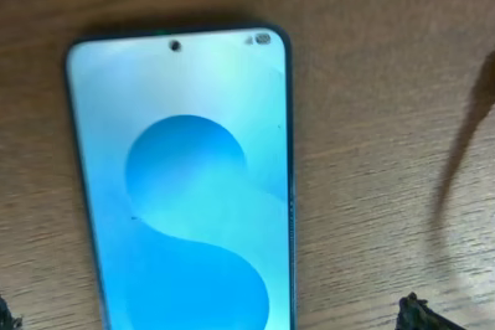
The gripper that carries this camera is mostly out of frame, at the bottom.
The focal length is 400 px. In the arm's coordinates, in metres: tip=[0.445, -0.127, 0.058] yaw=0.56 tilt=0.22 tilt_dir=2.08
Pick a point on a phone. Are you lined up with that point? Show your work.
Phone: at (181, 204)
Spot straight below the gripper: (207, 235)
Offset right in the picture ≈ -0.010 m
Offset up in the picture ≈ 0.012 m
Picture right, in the arm's axes = (cos(yaw), sin(yaw)) = (cos(0.56), sin(0.56)) = (0.847, 0.531)
Picture up, in the arm's axes = (-sin(yaw), cos(yaw)) = (-0.531, 0.847)
Move = offset right × picture right + offset up × picture up = -0.010 × (0.847, 0.531) + 0.012 × (-0.531, 0.847) = (-0.015, 0.005) m
Goal = tip + move = (0.445, -0.127) + (-0.015, 0.005) = (0.430, -0.122) m
Length of the move = √((-0.015)² + 0.005²) = 0.016 m
Lined up (within 0.02 m)? 0.016 < 0.02, so yes
